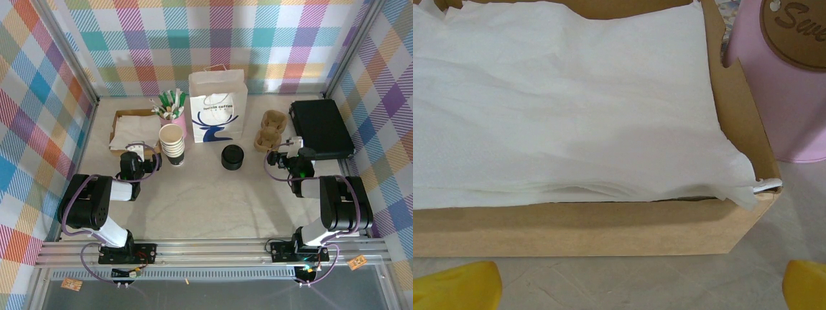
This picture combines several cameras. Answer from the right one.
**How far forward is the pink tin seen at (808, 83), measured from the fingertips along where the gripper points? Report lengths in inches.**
Roughly 3.1 in.

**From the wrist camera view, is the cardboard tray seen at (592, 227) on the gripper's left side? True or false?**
True.

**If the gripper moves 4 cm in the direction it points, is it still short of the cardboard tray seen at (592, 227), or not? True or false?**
False.

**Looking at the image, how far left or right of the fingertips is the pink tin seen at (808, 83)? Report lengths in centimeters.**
8.6 cm to the right.

